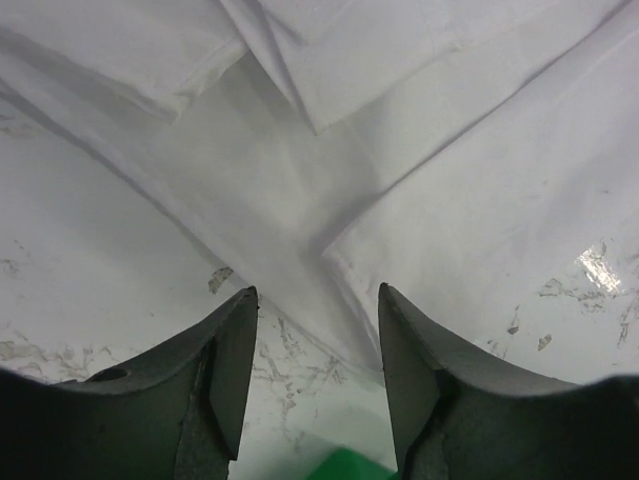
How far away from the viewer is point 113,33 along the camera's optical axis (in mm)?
122

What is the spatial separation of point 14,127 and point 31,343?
0.301 feet

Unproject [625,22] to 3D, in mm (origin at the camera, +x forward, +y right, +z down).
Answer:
(166, 124, -88)

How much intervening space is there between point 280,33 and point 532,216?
14.5 cm

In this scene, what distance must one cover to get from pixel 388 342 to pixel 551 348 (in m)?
0.166

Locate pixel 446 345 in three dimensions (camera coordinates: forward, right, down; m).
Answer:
(0.088, 0.027, 0.023)

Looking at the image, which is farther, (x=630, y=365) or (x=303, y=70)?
(x=630, y=365)

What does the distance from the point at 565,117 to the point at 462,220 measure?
2.45 inches

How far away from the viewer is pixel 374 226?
0.182 metres

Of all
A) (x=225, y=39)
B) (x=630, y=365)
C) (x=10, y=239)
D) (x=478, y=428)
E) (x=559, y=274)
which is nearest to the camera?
(x=478, y=428)

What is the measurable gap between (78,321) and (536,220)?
215 millimetres

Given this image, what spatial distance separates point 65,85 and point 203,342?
0.358ft

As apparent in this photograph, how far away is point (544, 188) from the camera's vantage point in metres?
0.192

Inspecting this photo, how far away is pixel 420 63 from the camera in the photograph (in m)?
0.137

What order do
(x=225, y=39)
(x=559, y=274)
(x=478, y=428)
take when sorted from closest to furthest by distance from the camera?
(x=478, y=428) → (x=225, y=39) → (x=559, y=274)

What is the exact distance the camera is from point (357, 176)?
0.565 ft

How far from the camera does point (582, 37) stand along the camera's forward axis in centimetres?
16.6

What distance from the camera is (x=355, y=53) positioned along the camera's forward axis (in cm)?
13.0

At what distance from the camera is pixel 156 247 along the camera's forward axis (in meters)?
0.169

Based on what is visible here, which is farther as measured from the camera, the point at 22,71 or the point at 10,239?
the point at 10,239

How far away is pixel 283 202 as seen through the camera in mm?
171

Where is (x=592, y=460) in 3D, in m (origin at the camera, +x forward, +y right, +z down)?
(0.037, 0.025, 0.020)
